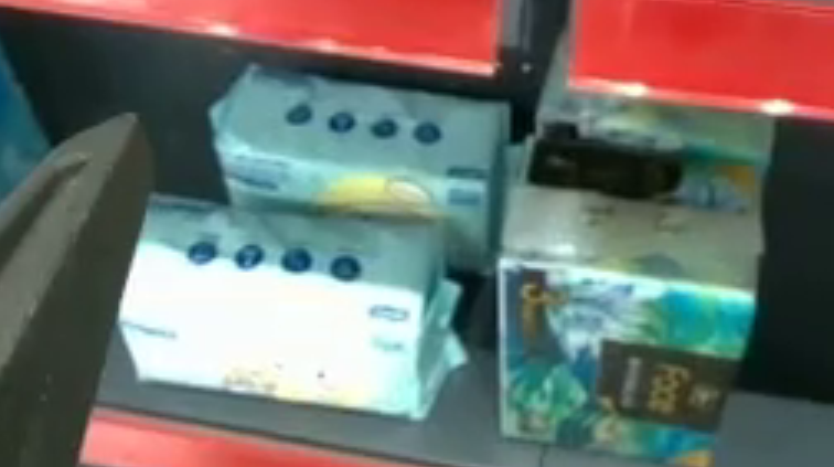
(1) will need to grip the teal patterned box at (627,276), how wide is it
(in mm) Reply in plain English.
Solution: In reality, the teal patterned box at (627,276) is 128 mm wide.
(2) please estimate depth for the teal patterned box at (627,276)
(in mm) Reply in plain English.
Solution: The picture puts the teal patterned box at (627,276) at a depth of 536 mm.
